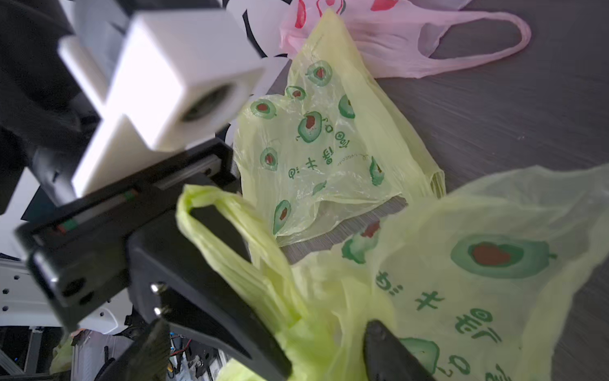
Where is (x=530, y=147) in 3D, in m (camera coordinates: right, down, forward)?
(0.234, -0.044, 0.315)

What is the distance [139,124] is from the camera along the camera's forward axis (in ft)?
0.218

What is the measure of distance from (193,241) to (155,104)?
61 mm

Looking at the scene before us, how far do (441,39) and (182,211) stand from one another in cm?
44.4

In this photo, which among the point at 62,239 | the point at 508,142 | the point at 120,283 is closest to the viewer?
the point at 62,239

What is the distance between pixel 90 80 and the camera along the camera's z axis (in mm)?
70

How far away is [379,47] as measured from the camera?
1.488 ft

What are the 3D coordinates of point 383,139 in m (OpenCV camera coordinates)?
(0.104, -0.065, 0.382)

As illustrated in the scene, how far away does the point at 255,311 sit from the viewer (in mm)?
106

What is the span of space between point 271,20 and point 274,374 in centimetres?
68.4

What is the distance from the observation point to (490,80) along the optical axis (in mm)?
357

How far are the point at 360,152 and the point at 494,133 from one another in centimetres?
15.8

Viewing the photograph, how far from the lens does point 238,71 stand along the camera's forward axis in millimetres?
68

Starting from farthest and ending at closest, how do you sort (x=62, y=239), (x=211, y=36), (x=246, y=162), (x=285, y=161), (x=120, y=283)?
(x=246, y=162) > (x=285, y=161) > (x=120, y=283) > (x=62, y=239) > (x=211, y=36)

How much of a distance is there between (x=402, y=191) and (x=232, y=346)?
30.0 centimetres

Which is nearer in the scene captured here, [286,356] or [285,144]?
[286,356]

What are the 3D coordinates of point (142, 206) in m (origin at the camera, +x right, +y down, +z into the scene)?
(-0.069, 0.006, 0.108)

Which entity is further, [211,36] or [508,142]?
[508,142]

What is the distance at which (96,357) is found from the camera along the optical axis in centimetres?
68.6

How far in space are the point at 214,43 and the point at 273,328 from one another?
94 mm

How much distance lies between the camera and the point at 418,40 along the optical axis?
0.420 m

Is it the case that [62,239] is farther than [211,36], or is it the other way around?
[62,239]

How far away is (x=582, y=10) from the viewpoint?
1.074 ft
